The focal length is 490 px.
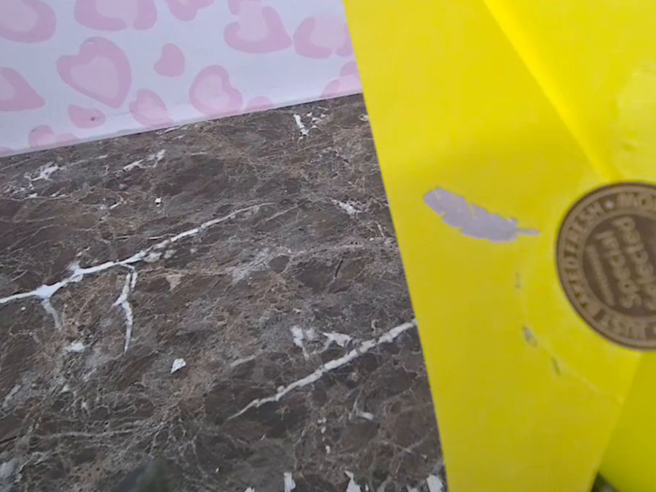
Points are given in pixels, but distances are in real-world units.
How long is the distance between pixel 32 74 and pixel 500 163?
22.72 inches

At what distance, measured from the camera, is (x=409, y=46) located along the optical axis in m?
0.09

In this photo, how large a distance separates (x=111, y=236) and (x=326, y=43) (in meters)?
0.29

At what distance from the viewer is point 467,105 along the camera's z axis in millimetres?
79

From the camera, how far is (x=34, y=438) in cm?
33.7

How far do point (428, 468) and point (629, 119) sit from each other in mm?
268

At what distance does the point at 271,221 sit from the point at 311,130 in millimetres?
128

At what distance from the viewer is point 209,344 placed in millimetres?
364

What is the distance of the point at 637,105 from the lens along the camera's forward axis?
62 mm

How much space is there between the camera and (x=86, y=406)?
0.35 m

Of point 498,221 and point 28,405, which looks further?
point 28,405

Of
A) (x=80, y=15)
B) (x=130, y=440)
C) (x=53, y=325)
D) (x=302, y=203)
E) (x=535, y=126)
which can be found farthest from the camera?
(x=80, y=15)

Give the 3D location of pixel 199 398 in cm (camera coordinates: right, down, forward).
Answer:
(-8.3, 9.3, 33.9)

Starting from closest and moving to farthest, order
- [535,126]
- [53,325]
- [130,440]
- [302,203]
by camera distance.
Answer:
[535,126] → [130,440] → [53,325] → [302,203]

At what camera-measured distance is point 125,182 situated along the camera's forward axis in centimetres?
49.2

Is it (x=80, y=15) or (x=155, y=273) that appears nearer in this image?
(x=155, y=273)

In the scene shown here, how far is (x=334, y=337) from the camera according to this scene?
35.5 cm

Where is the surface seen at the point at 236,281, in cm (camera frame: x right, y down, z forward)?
(-7.1, 2.5, 39.8)

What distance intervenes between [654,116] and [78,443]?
1.182 ft

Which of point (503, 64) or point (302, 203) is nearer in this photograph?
point (503, 64)

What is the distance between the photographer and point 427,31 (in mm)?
82

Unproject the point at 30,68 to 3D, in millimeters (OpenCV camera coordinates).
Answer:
(-304, -173, 517)

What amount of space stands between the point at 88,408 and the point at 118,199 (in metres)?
0.20
